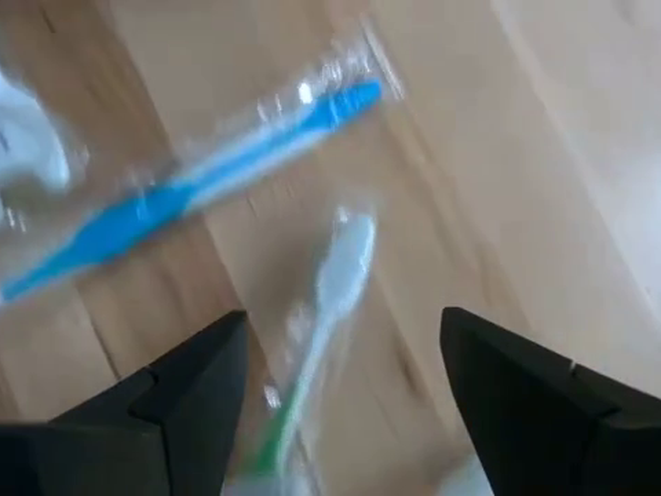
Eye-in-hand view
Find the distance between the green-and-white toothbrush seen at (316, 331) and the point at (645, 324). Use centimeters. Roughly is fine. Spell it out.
Twelve centimetres.

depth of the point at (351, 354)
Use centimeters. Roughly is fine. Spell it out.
Fourteen centimetres.

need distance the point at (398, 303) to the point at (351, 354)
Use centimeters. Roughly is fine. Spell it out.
Two centimetres.

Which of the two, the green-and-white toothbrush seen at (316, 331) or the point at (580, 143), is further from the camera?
The point at (580, 143).

